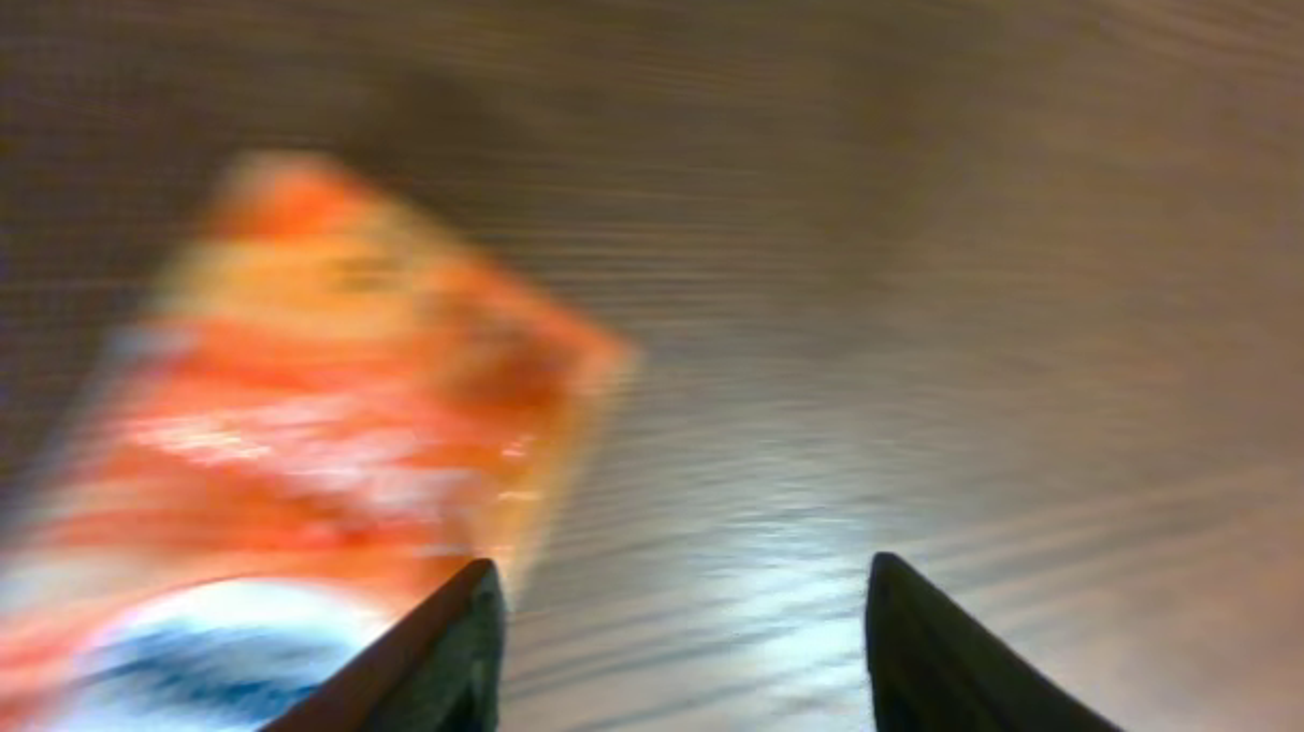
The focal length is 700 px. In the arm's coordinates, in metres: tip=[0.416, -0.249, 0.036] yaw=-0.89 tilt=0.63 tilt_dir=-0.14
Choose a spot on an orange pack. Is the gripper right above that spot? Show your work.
Orange pack: at (351, 406)
Spot straight below the gripper: (573, 510)
Error right in the image ≈ -0.039 m
Error up in the image ≈ 0.021 m
Image right, in the arm's axes = (cos(yaw), sin(yaw)) = (cos(-0.89), sin(-0.89)) = (0.629, -0.777)
Image up, in the arm's axes = (-sin(yaw), cos(yaw)) = (0.777, 0.629)
Move = error right × image right + error up × image up = -0.039 × (0.629, -0.777) + 0.021 × (0.777, 0.629) = (-0.008, 0.044) m
Target = tip + move = (0.416, -0.249) + (-0.008, 0.044) = (0.408, -0.205) m
Distance to move = √((-0.008)² + 0.044²) = 0.045 m
Lined up (within 0.02 m)? 0.045 ≥ 0.02, so no
